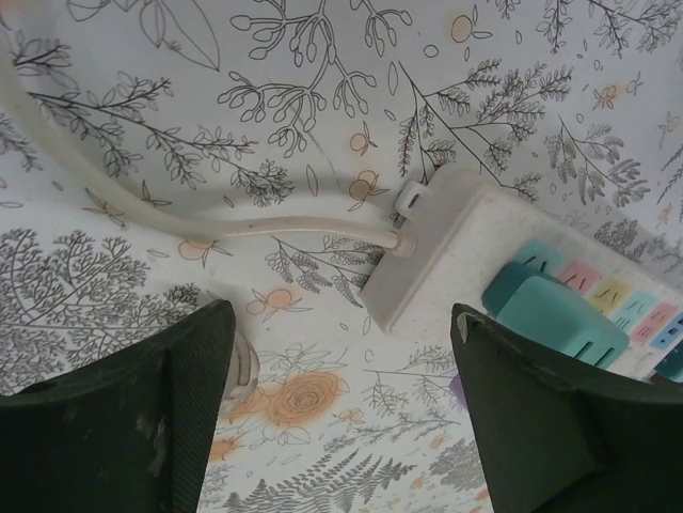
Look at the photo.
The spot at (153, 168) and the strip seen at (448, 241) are 111 mm apart.
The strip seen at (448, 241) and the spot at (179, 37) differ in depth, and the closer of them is the spot at (179, 37).
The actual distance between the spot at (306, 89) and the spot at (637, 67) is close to 165 mm.
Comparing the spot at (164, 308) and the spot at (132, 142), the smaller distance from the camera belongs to the spot at (132, 142).
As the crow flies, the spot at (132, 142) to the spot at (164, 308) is 68 mm.
